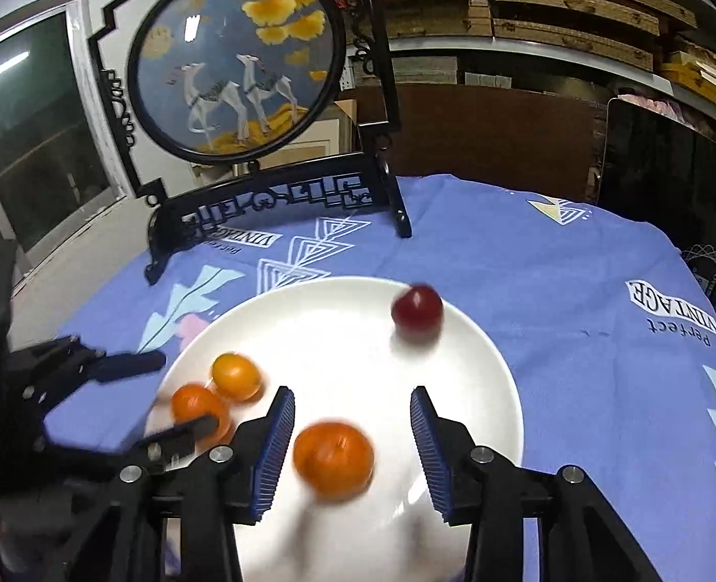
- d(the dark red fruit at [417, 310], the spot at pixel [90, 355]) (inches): 9.0
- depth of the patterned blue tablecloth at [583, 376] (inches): 7.7
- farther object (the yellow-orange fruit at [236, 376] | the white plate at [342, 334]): white plate
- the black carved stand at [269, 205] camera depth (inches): 17.2
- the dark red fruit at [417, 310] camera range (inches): 8.8
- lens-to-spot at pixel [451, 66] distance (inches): 32.9
